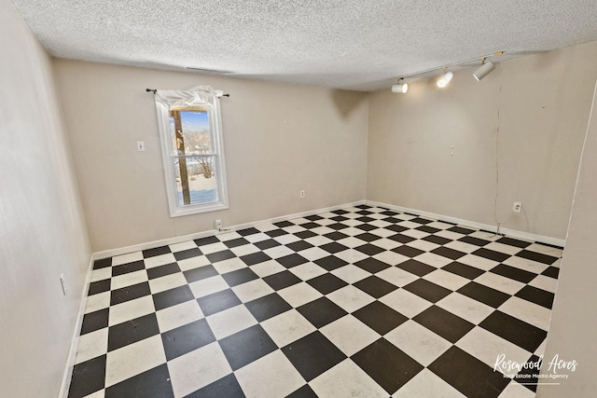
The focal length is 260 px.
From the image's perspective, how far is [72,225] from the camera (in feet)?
7.30

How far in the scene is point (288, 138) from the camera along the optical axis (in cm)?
415

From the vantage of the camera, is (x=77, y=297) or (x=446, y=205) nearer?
(x=77, y=297)

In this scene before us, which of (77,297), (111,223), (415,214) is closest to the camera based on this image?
(77,297)

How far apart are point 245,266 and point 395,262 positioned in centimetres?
156

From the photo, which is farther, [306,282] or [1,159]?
[306,282]

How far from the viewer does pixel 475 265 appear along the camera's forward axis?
104 inches

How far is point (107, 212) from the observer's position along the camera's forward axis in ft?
9.72

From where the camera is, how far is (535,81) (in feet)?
9.71

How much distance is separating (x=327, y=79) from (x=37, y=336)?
3895 mm

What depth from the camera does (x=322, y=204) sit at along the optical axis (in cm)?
477

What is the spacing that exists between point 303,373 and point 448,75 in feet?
12.3

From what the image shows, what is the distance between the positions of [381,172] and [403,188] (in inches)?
21.6

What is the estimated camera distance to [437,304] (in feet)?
6.62

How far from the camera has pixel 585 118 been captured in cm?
269

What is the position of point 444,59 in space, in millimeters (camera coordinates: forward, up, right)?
(2986, 1601, 1670)

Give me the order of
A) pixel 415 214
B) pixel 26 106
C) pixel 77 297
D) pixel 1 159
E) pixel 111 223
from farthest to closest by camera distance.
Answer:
pixel 415 214, pixel 111 223, pixel 77 297, pixel 26 106, pixel 1 159

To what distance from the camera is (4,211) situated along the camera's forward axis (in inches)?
41.0

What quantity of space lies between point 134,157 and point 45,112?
1.08 metres

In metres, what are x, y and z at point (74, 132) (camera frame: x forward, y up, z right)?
(2.71, 0.69, -2.33)

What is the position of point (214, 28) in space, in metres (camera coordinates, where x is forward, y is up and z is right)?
(2.06, 1.35, -0.67)

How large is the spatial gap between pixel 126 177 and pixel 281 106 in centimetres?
231

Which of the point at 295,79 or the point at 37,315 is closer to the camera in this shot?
the point at 37,315
